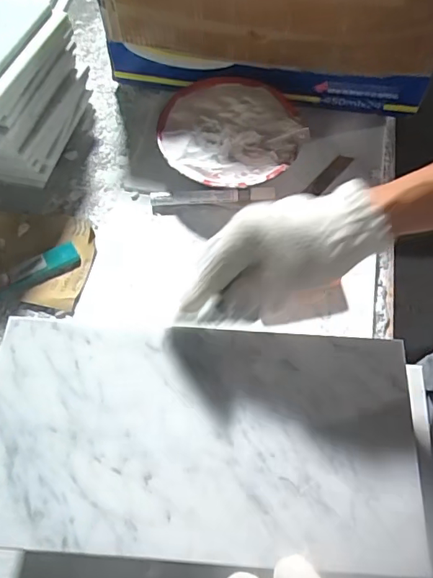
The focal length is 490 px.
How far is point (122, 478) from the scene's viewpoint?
0.342 metres

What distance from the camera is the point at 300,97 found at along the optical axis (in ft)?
2.018

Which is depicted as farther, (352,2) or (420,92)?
(420,92)

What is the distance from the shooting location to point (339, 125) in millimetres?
625

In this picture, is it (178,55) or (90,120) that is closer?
(178,55)

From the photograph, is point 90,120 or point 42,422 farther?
point 90,120

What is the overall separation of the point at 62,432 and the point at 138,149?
0.377 meters

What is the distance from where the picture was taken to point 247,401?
355mm

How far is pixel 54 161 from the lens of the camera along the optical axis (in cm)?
60.1

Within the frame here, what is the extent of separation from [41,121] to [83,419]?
1.139 feet

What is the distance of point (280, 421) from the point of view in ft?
1.155

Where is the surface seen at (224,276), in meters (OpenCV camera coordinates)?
(0.005, -0.009, 0.340)

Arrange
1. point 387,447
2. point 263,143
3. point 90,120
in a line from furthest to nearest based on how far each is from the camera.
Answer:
1. point 90,120
2. point 263,143
3. point 387,447

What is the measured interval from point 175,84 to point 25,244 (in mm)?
286

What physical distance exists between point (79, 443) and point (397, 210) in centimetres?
26.5

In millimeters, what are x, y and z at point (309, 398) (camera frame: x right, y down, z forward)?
(67, 77, 358)

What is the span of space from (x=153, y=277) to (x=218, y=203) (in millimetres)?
115

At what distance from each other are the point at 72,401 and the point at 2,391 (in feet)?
0.171

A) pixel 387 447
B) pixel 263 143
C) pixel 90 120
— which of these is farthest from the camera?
pixel 90 120

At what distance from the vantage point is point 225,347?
366 millimetres

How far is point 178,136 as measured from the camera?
547mm

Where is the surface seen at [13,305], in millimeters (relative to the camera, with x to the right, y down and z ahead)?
(-215, 16, 530)

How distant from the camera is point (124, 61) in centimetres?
62.2
